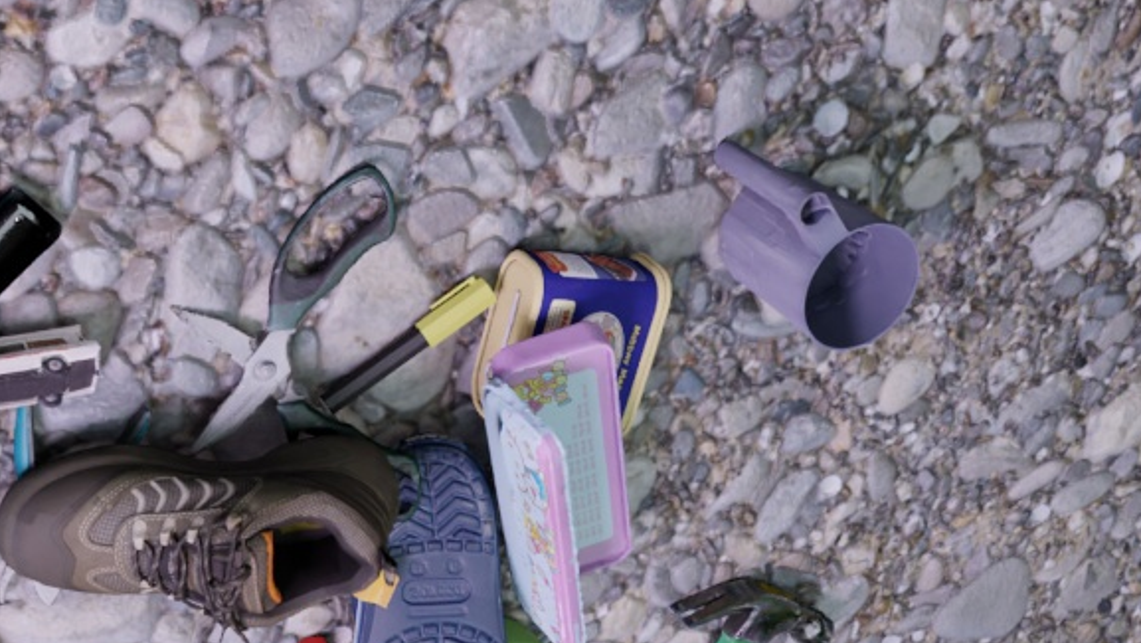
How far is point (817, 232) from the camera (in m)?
1.083
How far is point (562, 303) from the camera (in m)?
1.105
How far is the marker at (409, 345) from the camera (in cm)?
111.4
